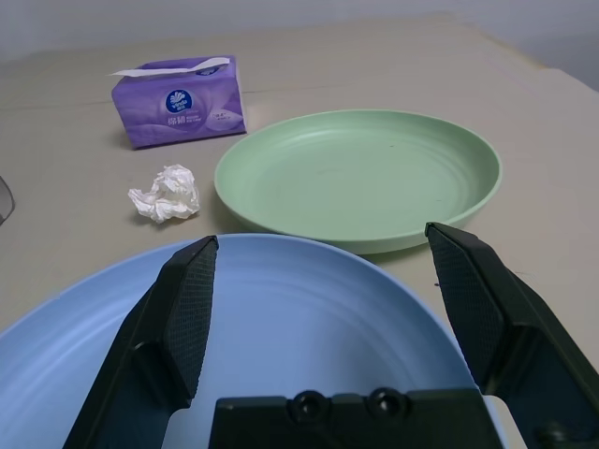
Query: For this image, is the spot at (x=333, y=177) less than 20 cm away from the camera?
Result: No.
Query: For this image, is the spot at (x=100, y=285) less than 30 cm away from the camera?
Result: Yes.
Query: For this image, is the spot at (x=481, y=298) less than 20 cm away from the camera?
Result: Yes.
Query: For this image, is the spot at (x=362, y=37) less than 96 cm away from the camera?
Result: Yes.
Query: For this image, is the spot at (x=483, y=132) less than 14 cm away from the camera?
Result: No.
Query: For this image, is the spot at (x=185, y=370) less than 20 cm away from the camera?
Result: Yes.
